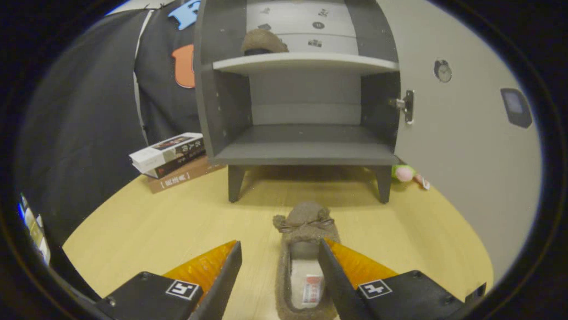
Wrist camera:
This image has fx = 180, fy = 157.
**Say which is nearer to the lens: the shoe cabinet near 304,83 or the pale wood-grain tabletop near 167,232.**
pale wood-grain tabletop

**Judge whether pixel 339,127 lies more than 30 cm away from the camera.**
Yep

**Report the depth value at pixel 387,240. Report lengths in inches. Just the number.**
9.2

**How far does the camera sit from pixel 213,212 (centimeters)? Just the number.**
33.5

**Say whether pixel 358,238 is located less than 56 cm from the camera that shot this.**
Yep

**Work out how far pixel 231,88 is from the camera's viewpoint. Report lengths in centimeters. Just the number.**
39.8

